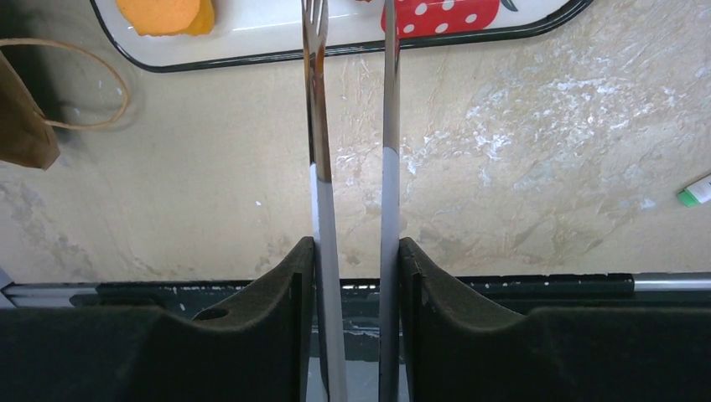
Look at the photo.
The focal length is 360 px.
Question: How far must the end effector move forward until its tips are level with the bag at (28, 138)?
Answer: Approx. 195 mm

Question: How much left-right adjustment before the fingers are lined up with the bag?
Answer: Left by 333 mm

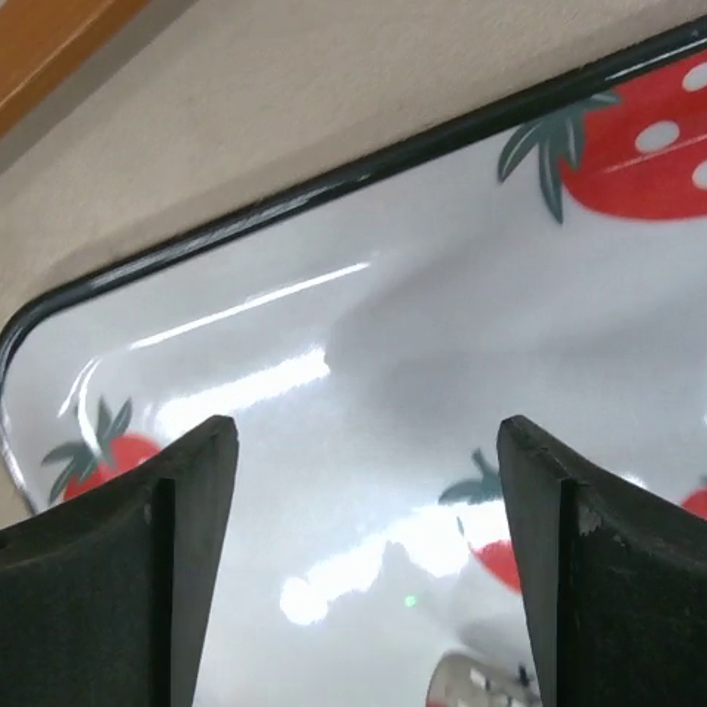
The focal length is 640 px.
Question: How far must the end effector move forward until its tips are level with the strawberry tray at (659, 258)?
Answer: Approx. 34 mm

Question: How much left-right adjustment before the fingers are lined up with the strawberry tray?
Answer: Right by 70 mm

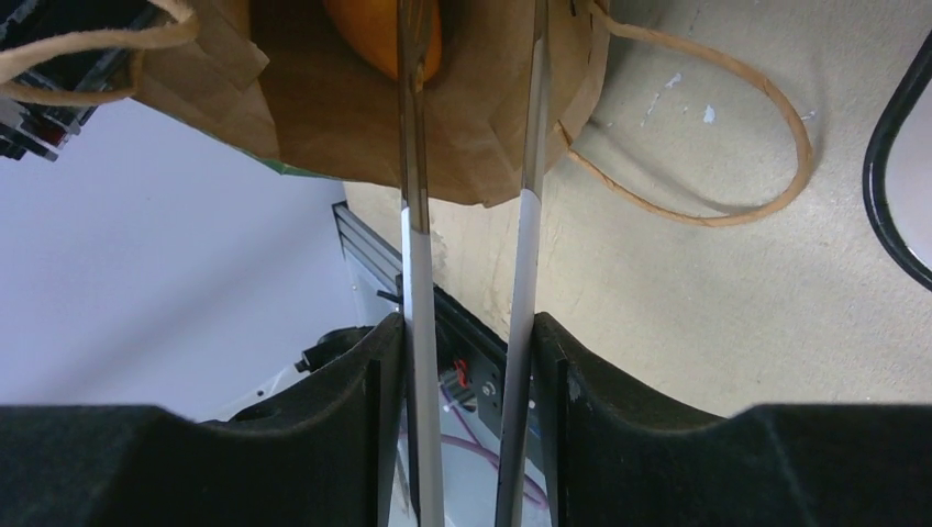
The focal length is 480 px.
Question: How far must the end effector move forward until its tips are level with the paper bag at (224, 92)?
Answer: Approx. 94 mm

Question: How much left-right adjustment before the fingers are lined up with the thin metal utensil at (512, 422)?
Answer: Right by 12 mm

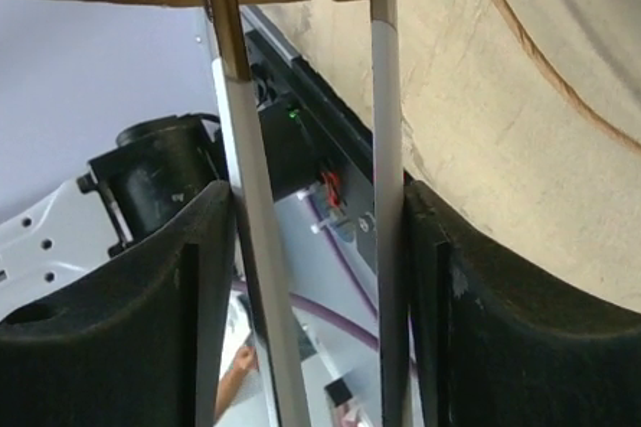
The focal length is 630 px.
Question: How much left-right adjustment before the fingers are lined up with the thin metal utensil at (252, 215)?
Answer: Left by 14 mm

